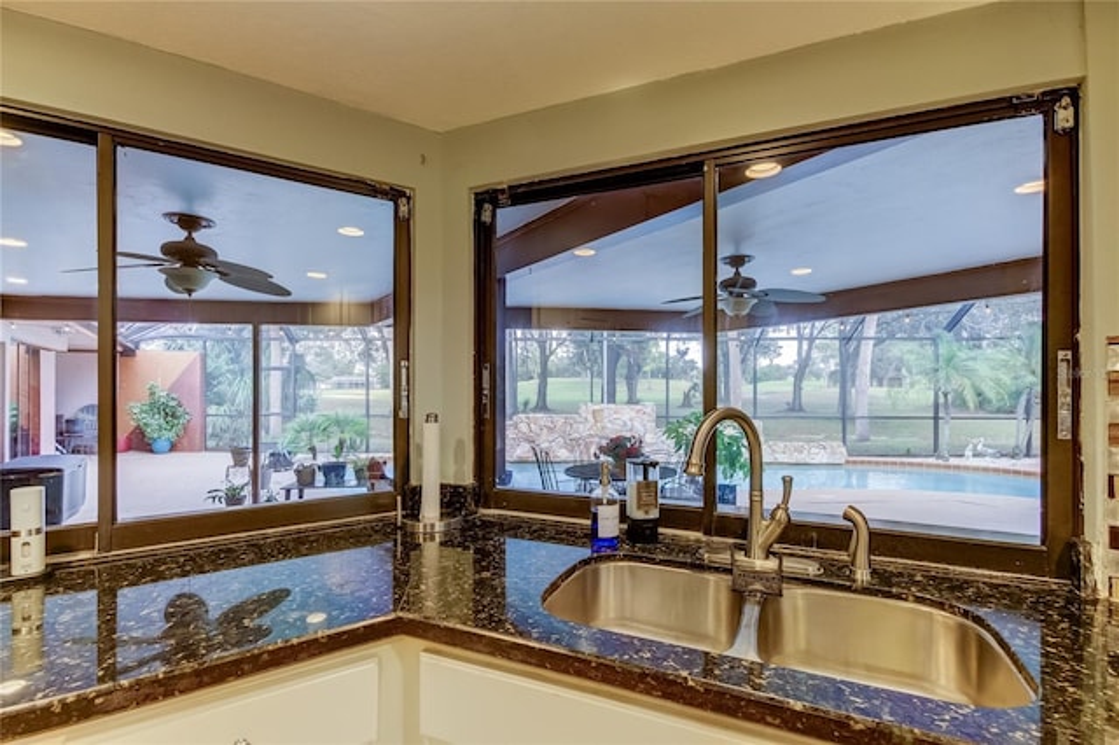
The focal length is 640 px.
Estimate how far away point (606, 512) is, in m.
1.670
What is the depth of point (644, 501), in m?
1.733
